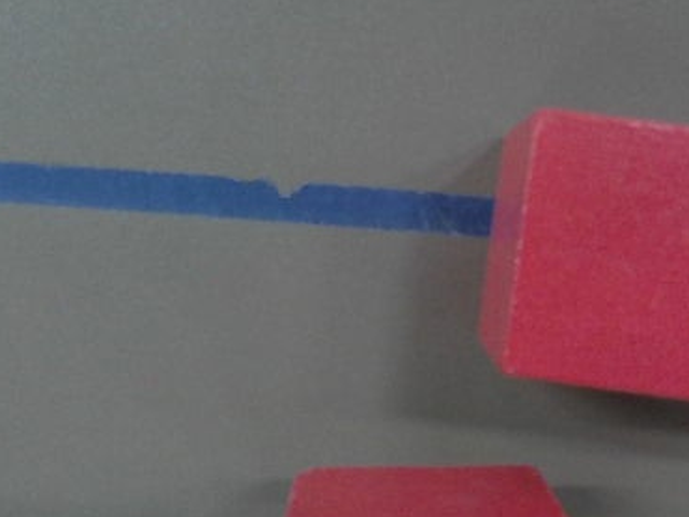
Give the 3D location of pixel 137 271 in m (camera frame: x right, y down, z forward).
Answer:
(-0.051, 0.003, 0.213)

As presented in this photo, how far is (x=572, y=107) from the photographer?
20.5 centimetres

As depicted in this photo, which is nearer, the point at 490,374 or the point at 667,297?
the point at 667,297

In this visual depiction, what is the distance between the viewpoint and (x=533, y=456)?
21.1 cm

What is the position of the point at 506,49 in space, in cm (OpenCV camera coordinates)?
(3.9, -5.0, 20.6)

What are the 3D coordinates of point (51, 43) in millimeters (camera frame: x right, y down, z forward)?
(-71, -52, 211)

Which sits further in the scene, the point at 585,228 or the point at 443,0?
the point at 443,0

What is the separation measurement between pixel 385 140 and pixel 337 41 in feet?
0.09

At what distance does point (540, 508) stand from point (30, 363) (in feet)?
0.42

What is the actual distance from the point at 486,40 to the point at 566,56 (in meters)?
0.02

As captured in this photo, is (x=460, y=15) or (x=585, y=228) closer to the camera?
(x=585, y=228)

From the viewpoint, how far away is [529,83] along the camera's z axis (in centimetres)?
20.6

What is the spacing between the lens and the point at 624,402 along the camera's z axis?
0.685 feet

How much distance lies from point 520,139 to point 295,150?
0.194ft

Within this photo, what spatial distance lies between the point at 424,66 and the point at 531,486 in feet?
0.33

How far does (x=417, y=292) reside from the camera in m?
0.21

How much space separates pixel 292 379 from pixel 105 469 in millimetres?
51

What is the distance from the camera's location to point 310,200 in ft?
0.69

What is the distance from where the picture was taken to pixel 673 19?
0.20 meters

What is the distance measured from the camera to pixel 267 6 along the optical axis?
208mm

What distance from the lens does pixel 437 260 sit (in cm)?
20.9
